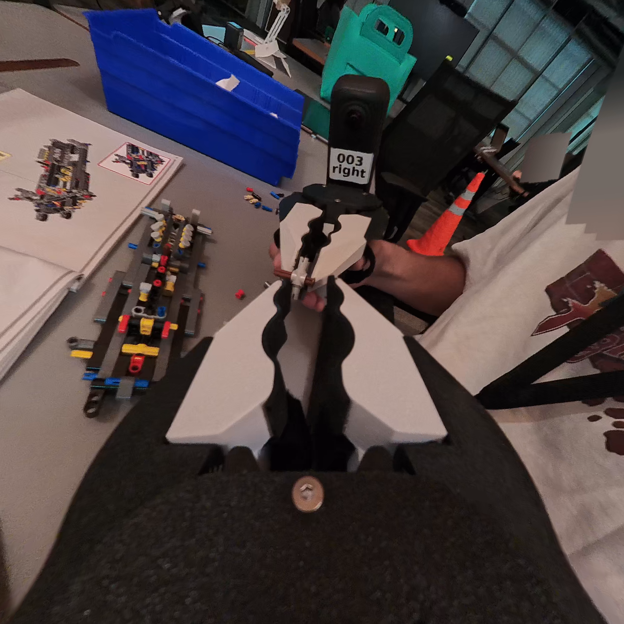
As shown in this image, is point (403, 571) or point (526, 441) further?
point (526, 441)

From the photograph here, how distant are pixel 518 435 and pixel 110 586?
10.78 inches

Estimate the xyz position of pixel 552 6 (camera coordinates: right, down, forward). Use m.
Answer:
(3.872, -4.914, 4.218)

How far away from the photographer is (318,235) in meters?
0.21

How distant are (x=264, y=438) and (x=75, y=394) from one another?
186 mm

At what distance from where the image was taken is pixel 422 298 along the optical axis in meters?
0.40

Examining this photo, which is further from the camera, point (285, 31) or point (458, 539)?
point (285, 31)

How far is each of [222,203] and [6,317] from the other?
0.26 meters

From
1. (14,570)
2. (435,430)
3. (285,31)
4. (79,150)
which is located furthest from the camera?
(285,31)

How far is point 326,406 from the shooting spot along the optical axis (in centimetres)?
23.6

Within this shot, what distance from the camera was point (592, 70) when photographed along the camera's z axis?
4408 millimetres

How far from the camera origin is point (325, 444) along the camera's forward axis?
214 mm

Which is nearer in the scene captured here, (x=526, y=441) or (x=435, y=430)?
(x=435, y=430)

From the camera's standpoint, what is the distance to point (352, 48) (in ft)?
3.15

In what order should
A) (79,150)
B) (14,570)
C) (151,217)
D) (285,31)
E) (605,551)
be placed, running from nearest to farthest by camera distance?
(14,570)
(605,551)
(151,217)
(79,150)
(285,31)

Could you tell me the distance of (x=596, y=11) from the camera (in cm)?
383.2

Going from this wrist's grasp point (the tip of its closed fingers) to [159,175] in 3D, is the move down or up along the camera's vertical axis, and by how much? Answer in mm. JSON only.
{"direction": "up", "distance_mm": 167}

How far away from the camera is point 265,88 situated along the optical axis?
51.7 cm

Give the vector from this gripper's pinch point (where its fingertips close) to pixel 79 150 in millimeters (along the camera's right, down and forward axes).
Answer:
(-276, -177, 159)

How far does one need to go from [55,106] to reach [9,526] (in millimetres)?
463

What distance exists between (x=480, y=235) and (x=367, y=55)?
3.353ft

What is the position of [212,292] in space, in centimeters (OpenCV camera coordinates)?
(-10.6, -2.0, 27.8)

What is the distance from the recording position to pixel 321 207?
228mm

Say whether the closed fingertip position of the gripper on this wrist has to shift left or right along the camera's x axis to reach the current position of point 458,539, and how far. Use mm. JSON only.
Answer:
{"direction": "right", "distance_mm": 25}

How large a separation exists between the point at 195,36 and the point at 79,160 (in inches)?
14.03

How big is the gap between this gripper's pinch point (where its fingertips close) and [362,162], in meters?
0.15

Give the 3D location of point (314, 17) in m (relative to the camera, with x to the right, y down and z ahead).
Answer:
(0.029, -3.514, 3.119)
